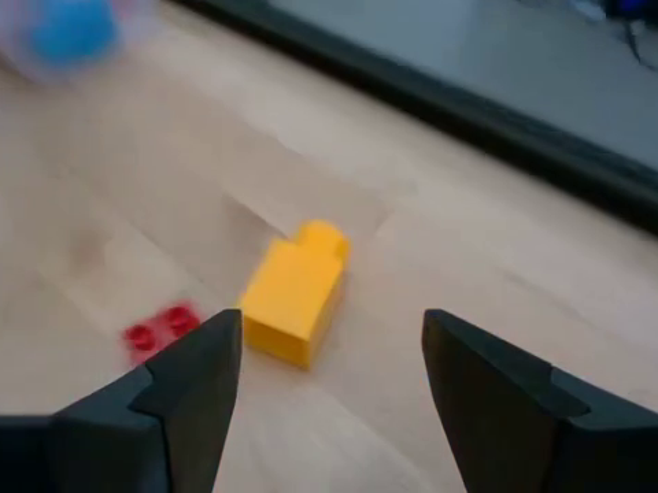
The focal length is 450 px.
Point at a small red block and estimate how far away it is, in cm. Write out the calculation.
Position in the image: (161, 330)
Edge pixels: (127, 348), (197, 314)
Span in pixels = √((197 - 127)² + (348 - 314)²) = 78 px
Real span ≈ 3.1 cm
Distance = focal length × real span / span in pixels = 450 × 3.1 / 78 = 17.9 cm
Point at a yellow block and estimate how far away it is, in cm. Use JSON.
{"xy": [295, 296], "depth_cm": 17.2}
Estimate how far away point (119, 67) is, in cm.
32.2
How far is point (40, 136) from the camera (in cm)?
28.5
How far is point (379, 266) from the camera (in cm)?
21.3
